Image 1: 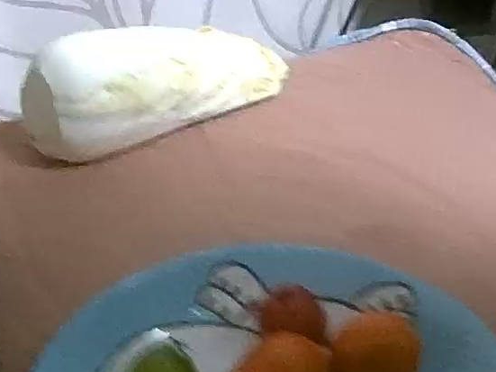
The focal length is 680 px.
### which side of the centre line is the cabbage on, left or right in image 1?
Left

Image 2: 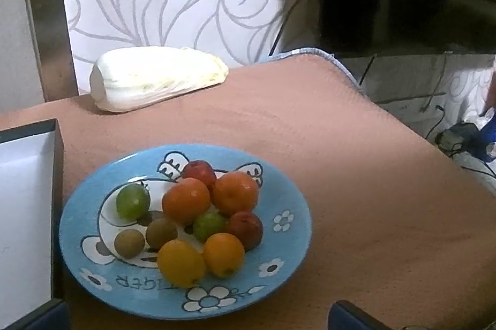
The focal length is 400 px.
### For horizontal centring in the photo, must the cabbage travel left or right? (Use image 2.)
Right

